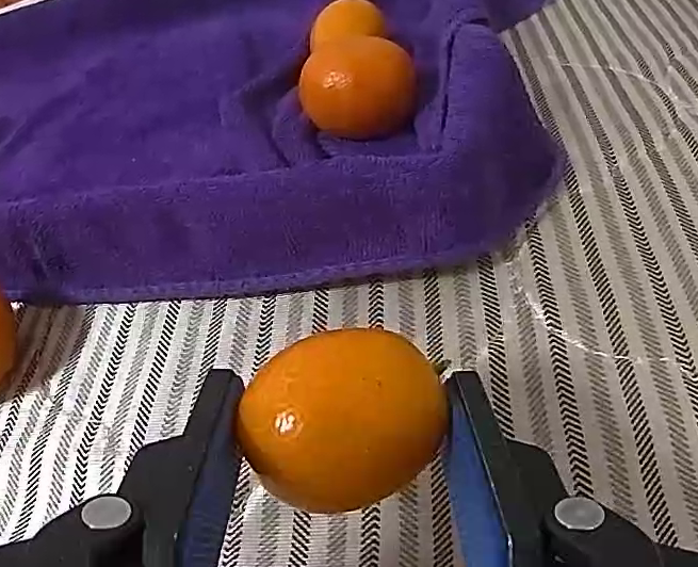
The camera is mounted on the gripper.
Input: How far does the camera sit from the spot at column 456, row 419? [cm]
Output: 11
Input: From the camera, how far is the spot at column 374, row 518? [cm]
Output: 14
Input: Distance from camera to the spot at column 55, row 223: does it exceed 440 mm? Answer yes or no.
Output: No
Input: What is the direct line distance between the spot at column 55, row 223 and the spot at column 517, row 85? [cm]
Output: 15
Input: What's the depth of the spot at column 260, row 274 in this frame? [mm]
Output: 188
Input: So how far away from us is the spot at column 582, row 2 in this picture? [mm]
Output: 283
